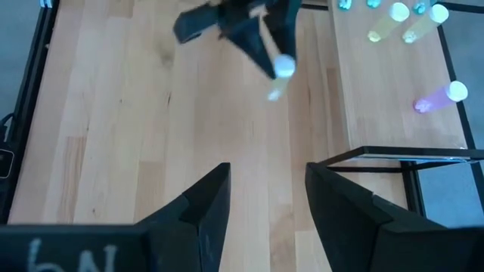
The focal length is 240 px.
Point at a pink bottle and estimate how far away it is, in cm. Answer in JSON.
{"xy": [451, 94], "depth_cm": 32.2}
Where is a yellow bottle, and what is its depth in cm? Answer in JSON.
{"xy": [397, 14], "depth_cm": 34.2}
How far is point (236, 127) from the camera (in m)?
0.480
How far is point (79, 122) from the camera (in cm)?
43.8
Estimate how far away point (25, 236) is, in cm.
3.4
